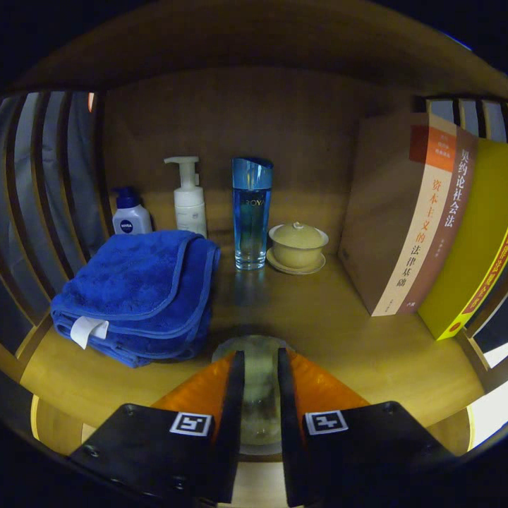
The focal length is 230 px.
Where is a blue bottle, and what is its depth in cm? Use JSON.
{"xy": [253, 168], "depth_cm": 26.7}
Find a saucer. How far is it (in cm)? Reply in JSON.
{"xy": [316, 267], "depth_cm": 34.1}
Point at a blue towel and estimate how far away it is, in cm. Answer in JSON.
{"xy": [140, 288], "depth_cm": 20.0}
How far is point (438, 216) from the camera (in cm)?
18.4
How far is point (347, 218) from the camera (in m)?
0.362
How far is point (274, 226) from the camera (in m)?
0.385
